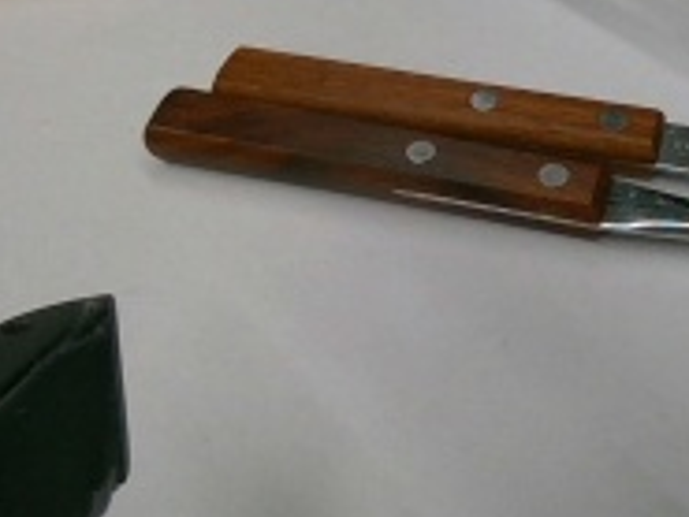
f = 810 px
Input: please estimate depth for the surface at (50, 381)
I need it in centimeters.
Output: About 7.3 centimeters.
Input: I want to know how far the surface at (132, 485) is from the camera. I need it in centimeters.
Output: About 13.5 centimeters.
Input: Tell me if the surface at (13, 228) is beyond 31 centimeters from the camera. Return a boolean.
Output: False
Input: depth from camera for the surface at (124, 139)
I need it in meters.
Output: About 0.189 meters.
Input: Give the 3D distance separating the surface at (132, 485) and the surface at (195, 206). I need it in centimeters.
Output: About 6.1 centimeters.
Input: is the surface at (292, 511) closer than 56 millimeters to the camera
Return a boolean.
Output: False
